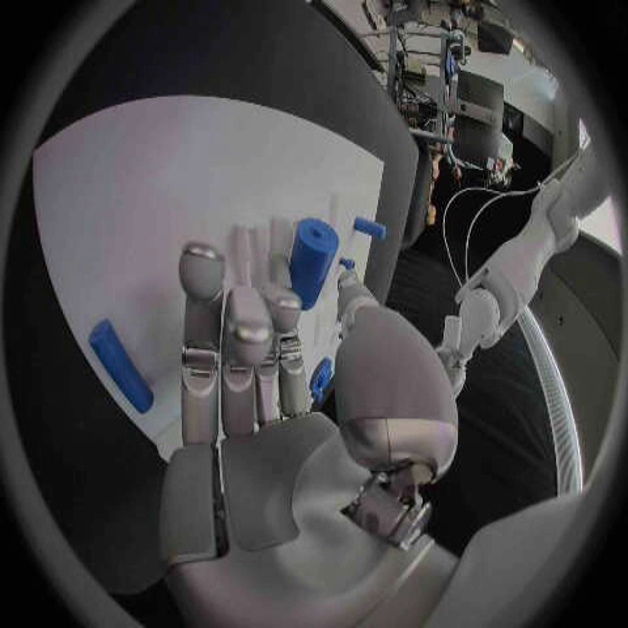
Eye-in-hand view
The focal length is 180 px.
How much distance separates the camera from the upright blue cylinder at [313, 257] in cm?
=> Roughly 12.1 cm from the viewpoint.
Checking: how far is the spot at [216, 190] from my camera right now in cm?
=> Roughly 8.4 cm.
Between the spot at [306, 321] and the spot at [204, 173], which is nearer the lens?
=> The spot at [204, 173], it seems.
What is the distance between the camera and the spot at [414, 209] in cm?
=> About 114.9 cm from the camera.
